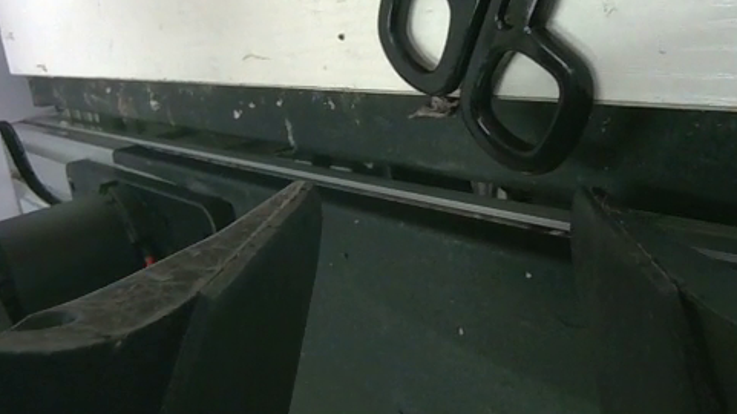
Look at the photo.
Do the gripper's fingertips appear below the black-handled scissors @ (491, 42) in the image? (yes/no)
Yes.
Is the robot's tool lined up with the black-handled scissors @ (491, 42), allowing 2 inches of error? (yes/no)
Yes
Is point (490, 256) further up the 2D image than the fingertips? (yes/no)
No.
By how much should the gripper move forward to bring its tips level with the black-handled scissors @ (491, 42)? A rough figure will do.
Roughly 1 inch.
